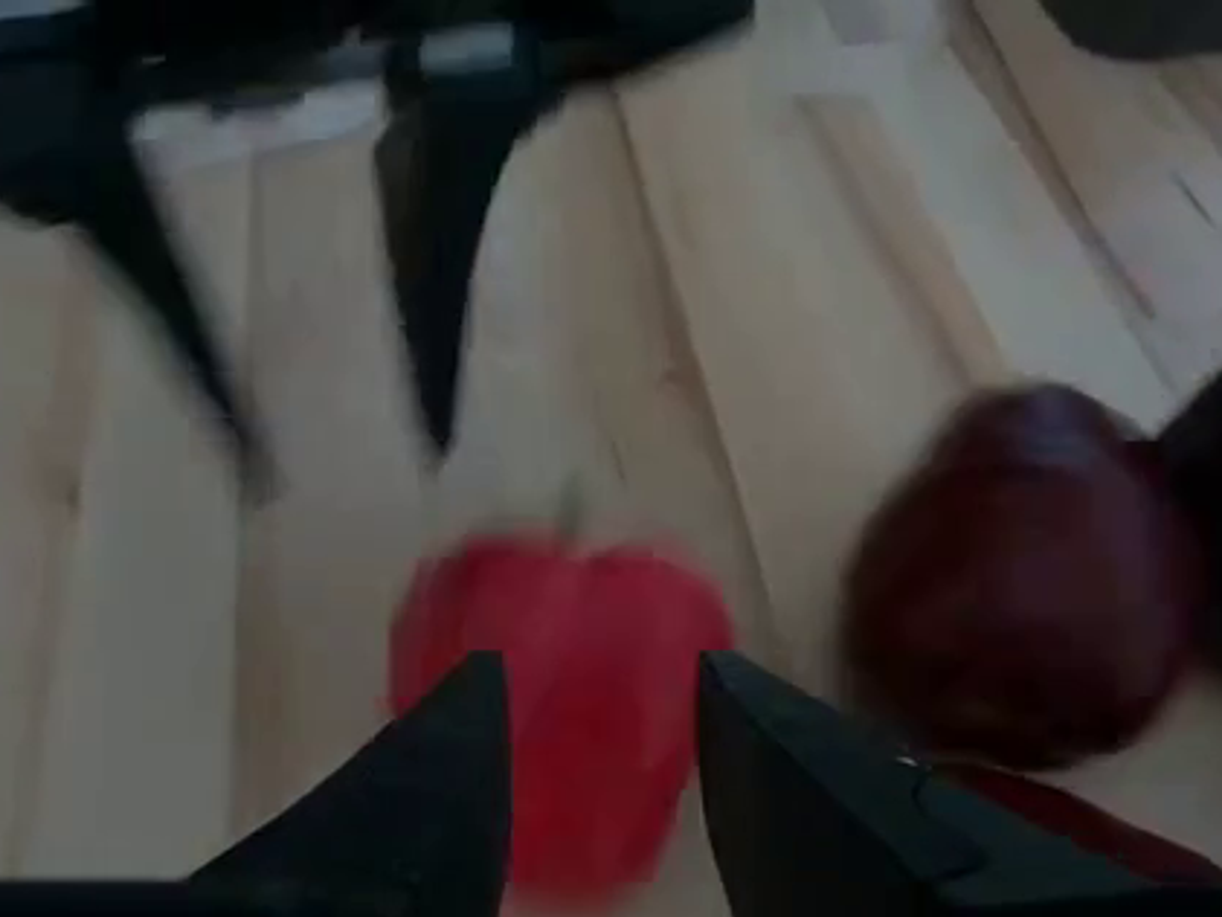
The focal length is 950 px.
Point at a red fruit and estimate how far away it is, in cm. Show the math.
Position in the image: (1020, 605)
Edge pixels: (916, 738), (1148, 448)
Size in the image = sqrt((1148 - 916)**2 + (738 - 448)**2) = 371 px
Physical size ~ 8.1 cm
Distance = focal length * physical size / size in the image = 950 * 8.1 / 371 = 20.7 cm
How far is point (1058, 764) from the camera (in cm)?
19.9
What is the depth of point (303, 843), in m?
0.063
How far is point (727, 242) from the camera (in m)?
0.310
